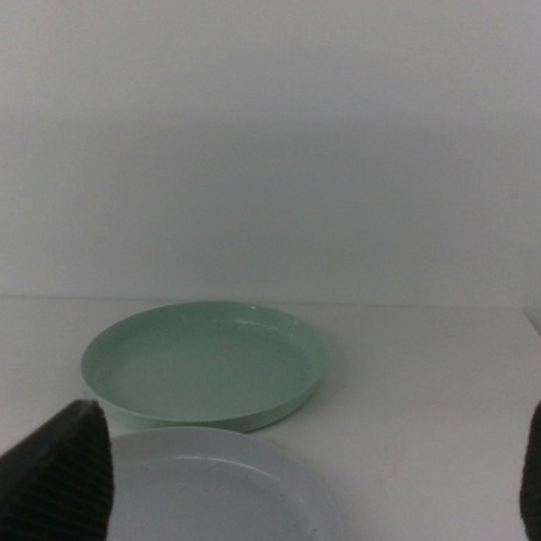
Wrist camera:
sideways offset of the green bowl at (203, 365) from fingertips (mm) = left 72
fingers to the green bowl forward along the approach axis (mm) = 382
